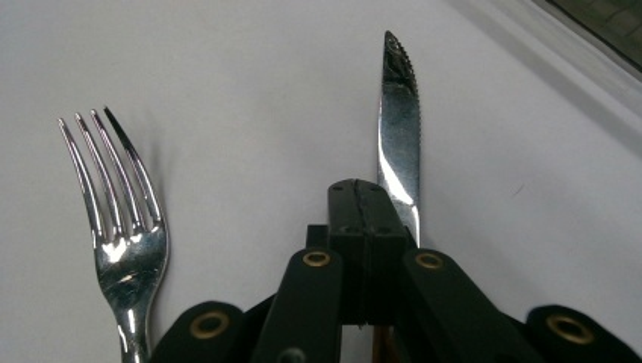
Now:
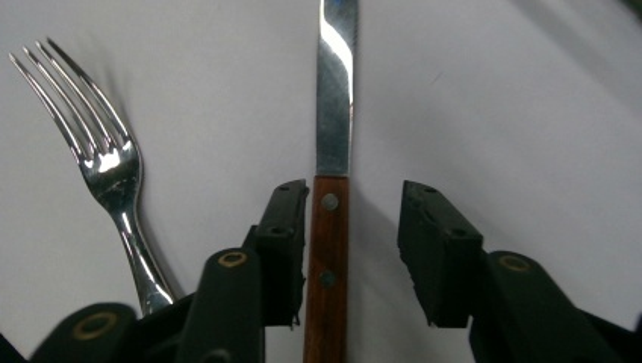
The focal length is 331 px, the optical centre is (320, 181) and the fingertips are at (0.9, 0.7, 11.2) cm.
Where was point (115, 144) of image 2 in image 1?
[143, 227]
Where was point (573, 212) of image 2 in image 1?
out of view
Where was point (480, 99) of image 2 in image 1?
[572, 219]
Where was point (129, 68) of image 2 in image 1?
[178, 146]
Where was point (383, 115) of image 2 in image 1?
[458, 227]
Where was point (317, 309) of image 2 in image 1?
out of view
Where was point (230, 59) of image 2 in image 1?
[290, 147]
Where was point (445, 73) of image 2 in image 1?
[528, 186]
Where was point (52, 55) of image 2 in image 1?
[104, 125]
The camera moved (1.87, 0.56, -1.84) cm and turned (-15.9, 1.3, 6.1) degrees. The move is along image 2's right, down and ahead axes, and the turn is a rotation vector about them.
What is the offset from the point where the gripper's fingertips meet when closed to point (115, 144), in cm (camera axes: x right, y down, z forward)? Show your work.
In image 1: (143, 227)
Lens distortion: small
With the camera's turn undone = (143, 227) rotated by (15.9, -1.3, -6.1) degrees = (136, 154)
Shift in x = 136 - 115 = 21 px
Pixels from centre = 136 - 320 = -184 px
Depth = (focal length * move right - pixels from centre * move ahead) / shift = (331 * 1.87 - (-184) * (-1.84)) / 21 = (618.97 - 338.56) / 21 = 280.41 / 21 = 13.4 cm
Right of the camera = (x - centre x) * depth / focal length = (115 - 320) * 13.4 / 331 = -8.3 cm
Down from the camera = (y - centre y) * depth / focal length = (144 - 181) * 13.4 / 331 = -1.5 cm
From the fingertips = (right, down, depth) - fingertips = (-8.3, -1.5, 13.4) - (0.9, 0.7, 11.2) = (-9.2, -2.2, 2.2) cm
Between the fingers? no
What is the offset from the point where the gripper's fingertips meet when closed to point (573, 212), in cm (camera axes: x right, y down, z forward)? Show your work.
In image 1: out of view, so can't triangulate
Depth by eye ≈ 12.3 cm
Right of the camera = (x - centre x) * depth / focal length = (573 - 320) * 12.3 / 331 = 9.4 cm
Down from the camera = (y - centre y) * depth / focal length = (212 - 181) * 12.3 / 331 = 1.2 cm
From the fingertips = (right, down, depth) - fingertips = (9.4, 1.2, 12.3) - (0.9, 0.7, 11.2) = (8.5, 0.5, 1.1) cm
Between the fingers? no
